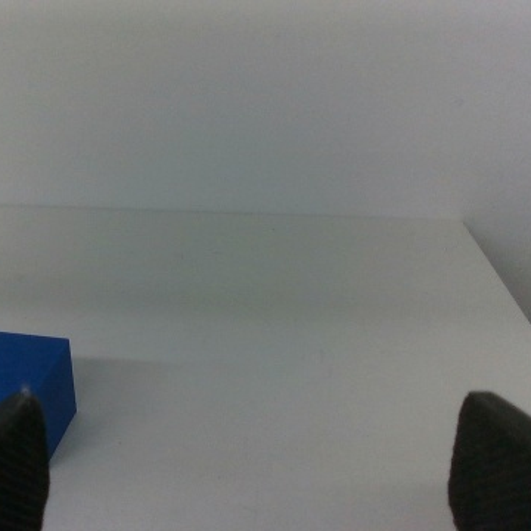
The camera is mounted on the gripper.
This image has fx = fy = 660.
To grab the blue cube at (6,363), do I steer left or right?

Left.

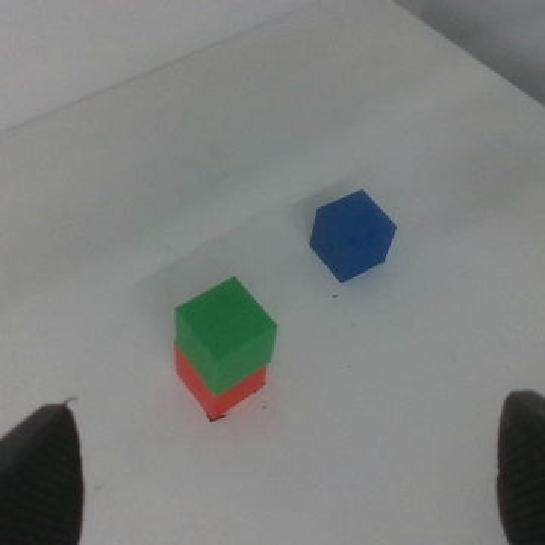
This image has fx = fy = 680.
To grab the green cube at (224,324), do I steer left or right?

Left.

